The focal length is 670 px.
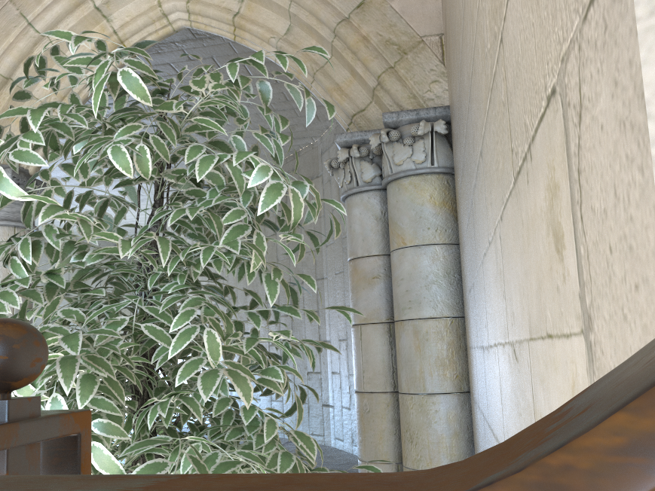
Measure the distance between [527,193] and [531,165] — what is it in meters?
0.03

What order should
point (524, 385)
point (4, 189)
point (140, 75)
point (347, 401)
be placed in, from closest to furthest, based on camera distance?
point (524, 385) → point (4, 189) → point (140, 75) → point (347, 401)

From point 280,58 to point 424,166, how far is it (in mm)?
1060

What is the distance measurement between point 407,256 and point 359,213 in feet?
0.95

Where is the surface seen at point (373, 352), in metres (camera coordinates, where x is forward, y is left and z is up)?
(2.26, -0.16, -0.36)

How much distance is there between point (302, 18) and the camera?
245 centimetres

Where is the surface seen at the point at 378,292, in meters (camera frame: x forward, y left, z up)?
(2.28, -0.17, -0.16)

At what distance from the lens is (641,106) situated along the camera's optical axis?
8.7 inches

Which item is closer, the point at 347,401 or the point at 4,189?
the point at 4,189

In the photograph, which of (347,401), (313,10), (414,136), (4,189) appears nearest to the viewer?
(4,189)

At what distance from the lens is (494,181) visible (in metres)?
0.76

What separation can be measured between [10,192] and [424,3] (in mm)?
1750

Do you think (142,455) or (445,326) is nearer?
(142,455)

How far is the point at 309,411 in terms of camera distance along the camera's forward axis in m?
7.37

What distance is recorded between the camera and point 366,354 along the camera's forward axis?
2.27m

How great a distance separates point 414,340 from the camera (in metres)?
2.10

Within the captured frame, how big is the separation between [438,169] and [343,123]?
0.53m

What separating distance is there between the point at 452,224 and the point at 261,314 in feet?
3.52

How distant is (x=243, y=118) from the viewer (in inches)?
46.2

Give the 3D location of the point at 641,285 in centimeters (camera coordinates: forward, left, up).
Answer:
(23, -11, -1)

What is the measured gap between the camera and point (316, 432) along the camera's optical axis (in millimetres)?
7220

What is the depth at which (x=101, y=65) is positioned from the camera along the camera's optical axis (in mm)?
1007

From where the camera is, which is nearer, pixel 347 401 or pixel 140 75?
pixel 140 75
